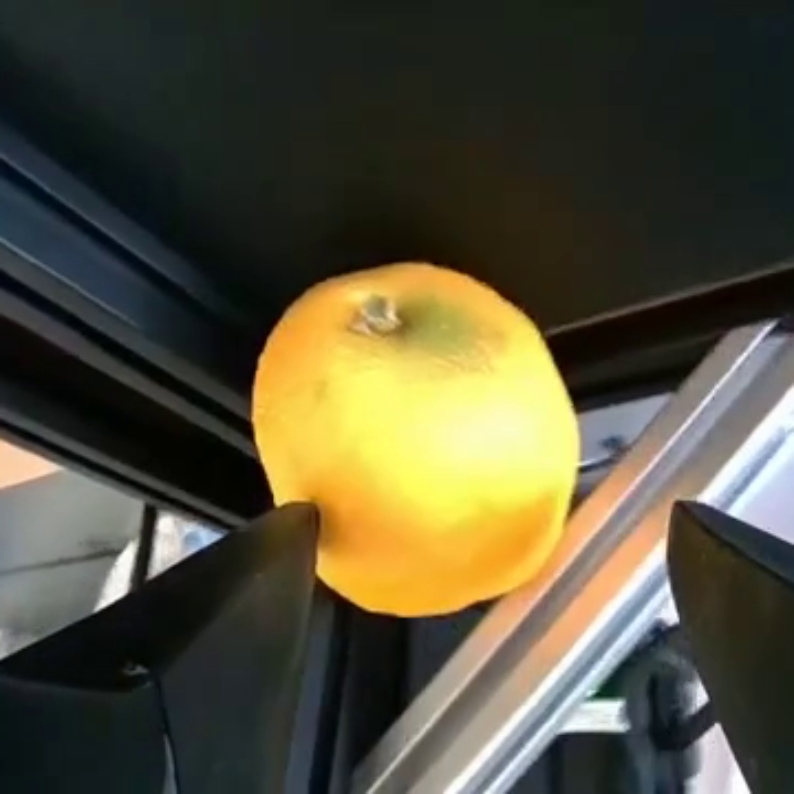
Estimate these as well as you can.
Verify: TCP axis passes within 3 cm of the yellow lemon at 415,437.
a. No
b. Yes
b
